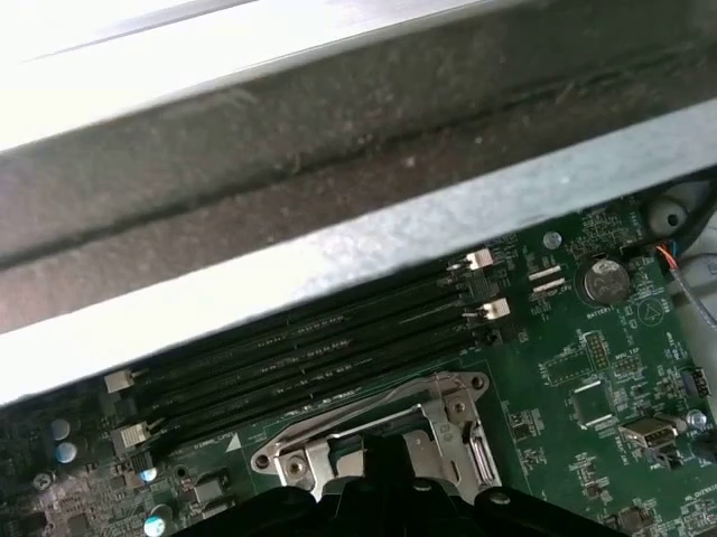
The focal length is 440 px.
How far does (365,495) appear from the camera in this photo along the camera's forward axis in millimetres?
103

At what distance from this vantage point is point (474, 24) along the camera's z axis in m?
0.036

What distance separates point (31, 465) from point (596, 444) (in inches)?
9.11

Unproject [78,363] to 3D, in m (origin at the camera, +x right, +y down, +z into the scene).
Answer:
(-0.022, 0.007, 0.035)

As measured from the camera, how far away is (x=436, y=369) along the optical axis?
0.185 meters

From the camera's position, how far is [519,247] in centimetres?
19.2

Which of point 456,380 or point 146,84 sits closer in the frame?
point 456,380

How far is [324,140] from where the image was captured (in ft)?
0.116

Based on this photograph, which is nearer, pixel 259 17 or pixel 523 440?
pixel 523 440

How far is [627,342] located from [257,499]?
0.561 ft

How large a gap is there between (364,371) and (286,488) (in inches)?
3.18

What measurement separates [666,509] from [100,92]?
0.312 metres

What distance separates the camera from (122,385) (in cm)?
15.9

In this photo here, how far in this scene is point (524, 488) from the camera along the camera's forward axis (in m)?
0.185

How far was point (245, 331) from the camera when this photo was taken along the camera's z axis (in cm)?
17.8

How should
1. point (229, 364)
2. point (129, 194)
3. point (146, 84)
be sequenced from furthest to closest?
point (146, 84)
point (229, 364)
point (129, 194)

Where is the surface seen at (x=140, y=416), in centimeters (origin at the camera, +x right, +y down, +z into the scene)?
(-8.0, 5.2, 16.1)

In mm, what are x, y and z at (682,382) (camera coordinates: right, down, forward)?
(143, 48, 194)

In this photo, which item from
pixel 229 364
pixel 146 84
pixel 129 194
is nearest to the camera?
pixel 129 194

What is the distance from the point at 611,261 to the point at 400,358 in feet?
0.326

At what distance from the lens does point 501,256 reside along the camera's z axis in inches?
7.52

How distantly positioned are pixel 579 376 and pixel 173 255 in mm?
196
